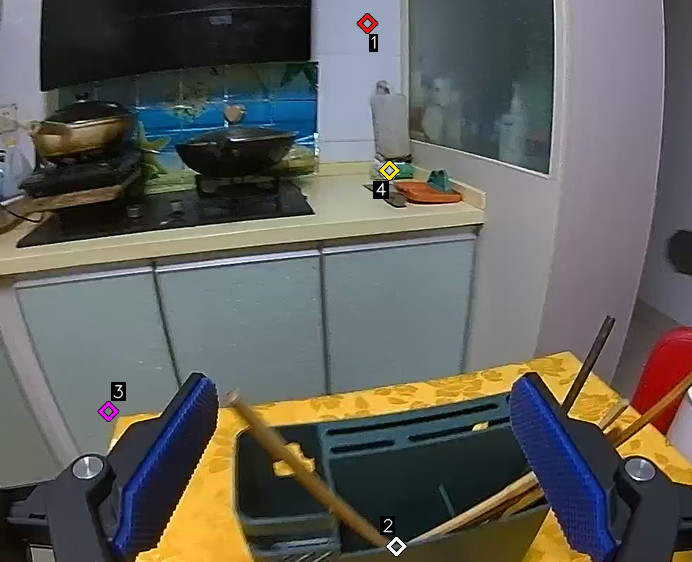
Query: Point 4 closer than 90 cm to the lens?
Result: No
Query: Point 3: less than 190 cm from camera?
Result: Yes
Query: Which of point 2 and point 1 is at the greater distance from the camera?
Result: Point 1
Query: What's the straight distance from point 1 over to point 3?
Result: 140.2 cm
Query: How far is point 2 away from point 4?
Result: 121.3 cm
